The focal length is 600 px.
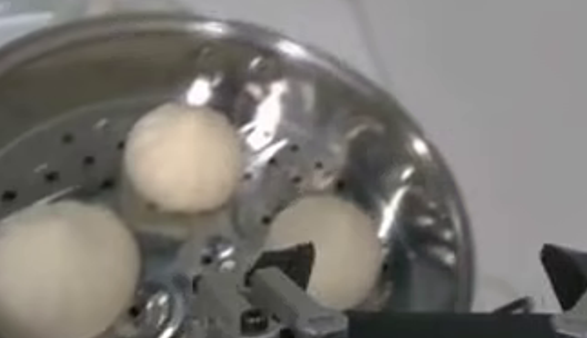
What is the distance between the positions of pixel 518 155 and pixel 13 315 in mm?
422

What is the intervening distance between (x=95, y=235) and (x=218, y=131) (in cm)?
10.5

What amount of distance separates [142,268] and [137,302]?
0.02 meters

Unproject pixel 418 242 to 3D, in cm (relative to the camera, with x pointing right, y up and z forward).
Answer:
(8.3, -4.9, 39.5)

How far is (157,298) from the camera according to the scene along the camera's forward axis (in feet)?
1.21

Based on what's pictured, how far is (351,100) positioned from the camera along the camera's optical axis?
435mm

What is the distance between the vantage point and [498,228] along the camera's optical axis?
0.58 metres

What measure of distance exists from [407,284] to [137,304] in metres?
0.16

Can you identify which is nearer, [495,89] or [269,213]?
[269,213]

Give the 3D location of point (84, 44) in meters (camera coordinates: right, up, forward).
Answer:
(-0.128, 0.079, 0.400)

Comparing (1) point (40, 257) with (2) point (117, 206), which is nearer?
(1) point (40, 257)

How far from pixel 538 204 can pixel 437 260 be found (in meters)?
0.20

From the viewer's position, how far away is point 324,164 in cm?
45.0

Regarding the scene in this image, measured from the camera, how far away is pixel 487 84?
23.63 inches

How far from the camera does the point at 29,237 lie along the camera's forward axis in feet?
1.10

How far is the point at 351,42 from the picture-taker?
0.83 meters

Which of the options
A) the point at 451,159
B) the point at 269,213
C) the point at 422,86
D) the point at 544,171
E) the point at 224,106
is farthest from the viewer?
the point at 422,86

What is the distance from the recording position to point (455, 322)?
16.0 centimetres

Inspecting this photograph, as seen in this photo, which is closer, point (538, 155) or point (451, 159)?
point (538, 155)

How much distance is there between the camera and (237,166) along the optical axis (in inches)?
16.70

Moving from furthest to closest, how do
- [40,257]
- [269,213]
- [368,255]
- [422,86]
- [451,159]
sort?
1. [422,86]
2. [451,159]
3. [269,213]
4. [368,255]
5. [40,257]

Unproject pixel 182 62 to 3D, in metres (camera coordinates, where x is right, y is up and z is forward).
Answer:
(-0.077, 0.077, 0.448)

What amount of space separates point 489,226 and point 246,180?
0.933ft
